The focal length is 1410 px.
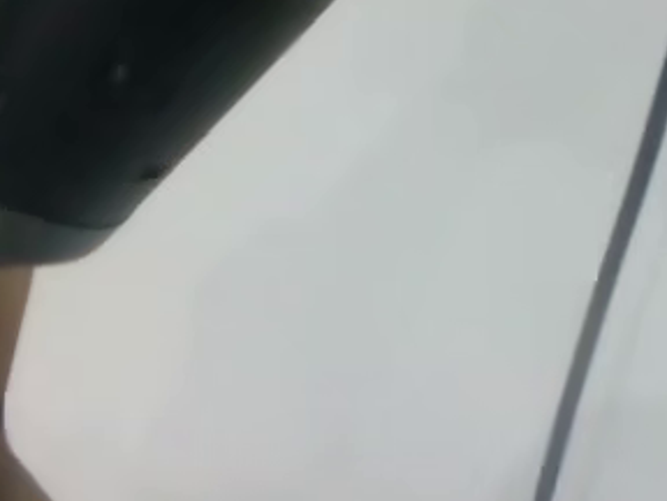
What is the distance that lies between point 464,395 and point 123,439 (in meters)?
0.28

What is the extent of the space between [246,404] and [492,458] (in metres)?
0.17

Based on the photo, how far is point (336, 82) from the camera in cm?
60.7

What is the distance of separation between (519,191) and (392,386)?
10.3cm

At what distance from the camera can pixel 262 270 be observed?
647mm

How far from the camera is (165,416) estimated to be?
71.3cm

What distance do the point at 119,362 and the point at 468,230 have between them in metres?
0.29

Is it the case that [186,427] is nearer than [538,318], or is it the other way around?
[538,318]

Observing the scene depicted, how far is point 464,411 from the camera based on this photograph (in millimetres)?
522

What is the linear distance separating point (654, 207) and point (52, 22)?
11.28 inches

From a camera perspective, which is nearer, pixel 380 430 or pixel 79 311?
pixel 380 430

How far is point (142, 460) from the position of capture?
0.73 meters

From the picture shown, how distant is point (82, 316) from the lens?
0.80m

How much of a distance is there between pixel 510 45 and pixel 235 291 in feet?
0.69

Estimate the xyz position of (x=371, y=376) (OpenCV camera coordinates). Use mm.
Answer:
(15, 51, 572)

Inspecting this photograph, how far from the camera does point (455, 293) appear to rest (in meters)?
0.53

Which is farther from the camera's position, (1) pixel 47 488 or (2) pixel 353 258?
(1) pixel 47 488

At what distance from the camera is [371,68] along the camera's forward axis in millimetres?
587

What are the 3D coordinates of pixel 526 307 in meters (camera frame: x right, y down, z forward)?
(0.069, 0.020, 0.496)

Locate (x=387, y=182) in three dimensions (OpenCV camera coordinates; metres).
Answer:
(0.022, -0.028, 0.572)

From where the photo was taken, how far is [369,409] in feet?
1.88
